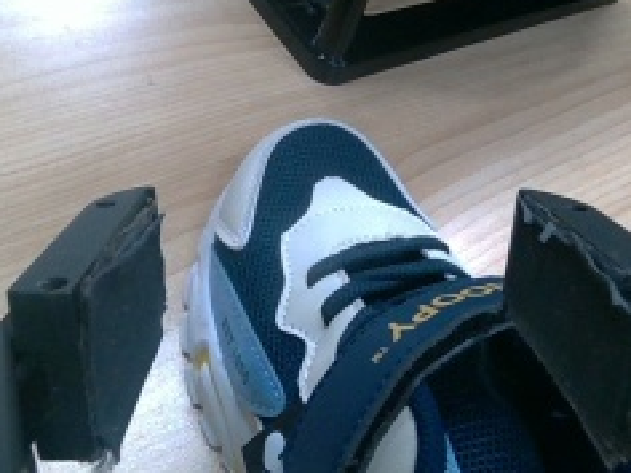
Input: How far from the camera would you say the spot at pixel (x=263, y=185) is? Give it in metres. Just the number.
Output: 0.188
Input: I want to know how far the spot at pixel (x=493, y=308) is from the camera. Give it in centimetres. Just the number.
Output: 11.4
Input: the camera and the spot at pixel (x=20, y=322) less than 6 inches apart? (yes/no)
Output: yes
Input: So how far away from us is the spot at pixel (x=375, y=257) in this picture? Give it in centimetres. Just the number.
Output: 16.5
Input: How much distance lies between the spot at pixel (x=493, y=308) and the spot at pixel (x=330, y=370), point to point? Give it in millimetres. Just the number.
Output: 36
